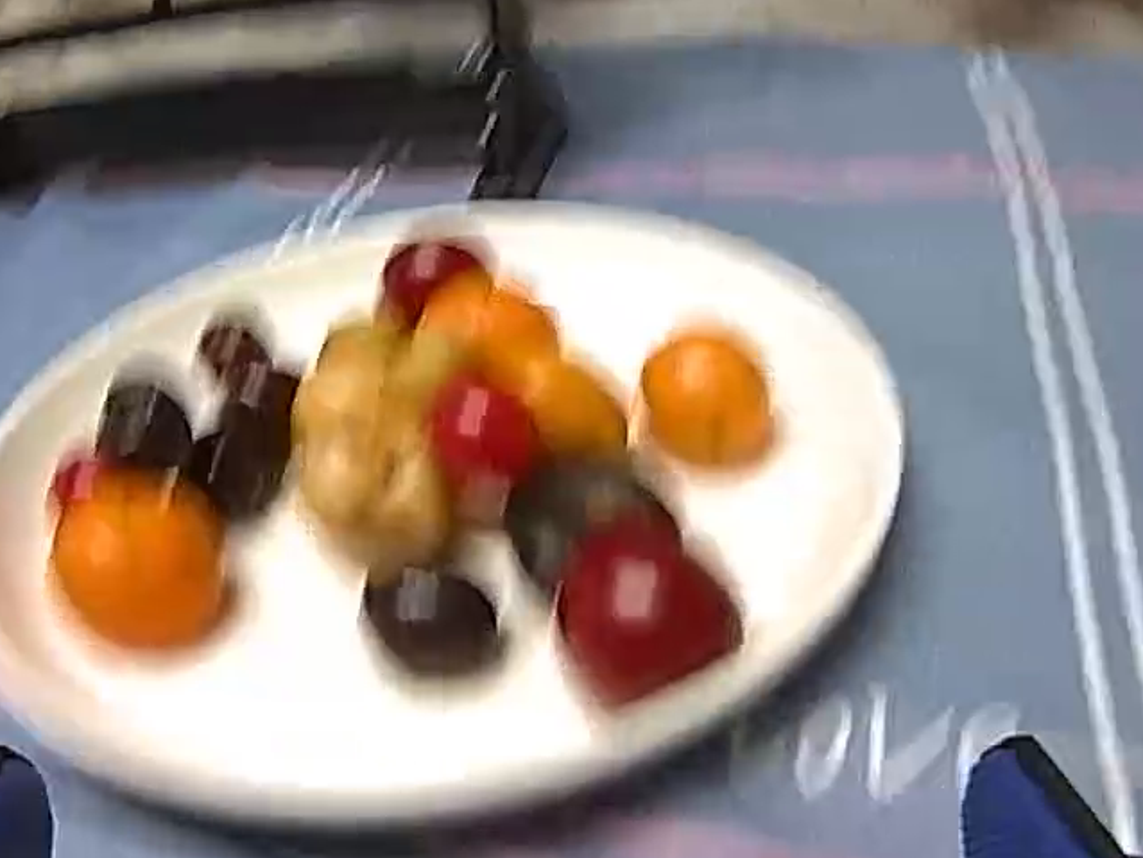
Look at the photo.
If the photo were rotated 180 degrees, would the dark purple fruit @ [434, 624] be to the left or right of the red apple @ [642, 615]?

right

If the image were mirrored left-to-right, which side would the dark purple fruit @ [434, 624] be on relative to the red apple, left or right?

right

